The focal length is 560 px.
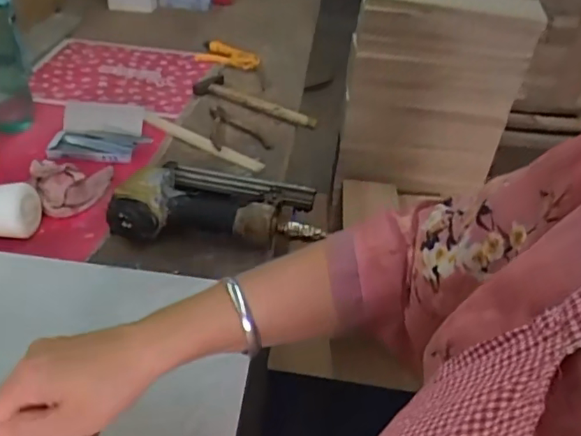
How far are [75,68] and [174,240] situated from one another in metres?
0.584

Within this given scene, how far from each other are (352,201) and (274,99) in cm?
24.3

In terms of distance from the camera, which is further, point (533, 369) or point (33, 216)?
point (33, 216)

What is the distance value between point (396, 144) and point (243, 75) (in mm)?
334

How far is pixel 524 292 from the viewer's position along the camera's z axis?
0.276m

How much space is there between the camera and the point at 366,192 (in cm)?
107.3

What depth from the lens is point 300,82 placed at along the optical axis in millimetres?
1085

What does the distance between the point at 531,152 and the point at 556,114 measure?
0.672ft

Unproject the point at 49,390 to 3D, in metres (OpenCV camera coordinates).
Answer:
(-0.158, 0.113, 0.360)

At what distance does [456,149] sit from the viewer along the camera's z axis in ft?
3.381

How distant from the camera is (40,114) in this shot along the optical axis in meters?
0.981

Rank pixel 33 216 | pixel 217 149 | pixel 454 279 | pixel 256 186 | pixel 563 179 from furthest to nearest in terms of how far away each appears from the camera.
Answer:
1. pixel 217 149
2. pixel 256 186
3. pixel 33 216
4. pixel 454 279
5. pixel 563 179

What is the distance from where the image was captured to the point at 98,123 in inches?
34.28

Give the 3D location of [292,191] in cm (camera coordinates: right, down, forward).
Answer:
(0.2, -3.5, 74.7)

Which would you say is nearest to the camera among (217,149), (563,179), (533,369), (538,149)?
(533,369)

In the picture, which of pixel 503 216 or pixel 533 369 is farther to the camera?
pixel 503 216

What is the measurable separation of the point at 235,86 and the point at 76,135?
32.4cm

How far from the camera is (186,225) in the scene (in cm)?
67.1

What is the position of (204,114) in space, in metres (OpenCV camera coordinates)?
(-0.147, -0.176, 0.952)

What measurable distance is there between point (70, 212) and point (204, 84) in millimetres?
407

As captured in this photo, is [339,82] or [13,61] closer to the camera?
[13,61]

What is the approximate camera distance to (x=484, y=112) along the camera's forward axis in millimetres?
992

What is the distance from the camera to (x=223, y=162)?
83.0 cm
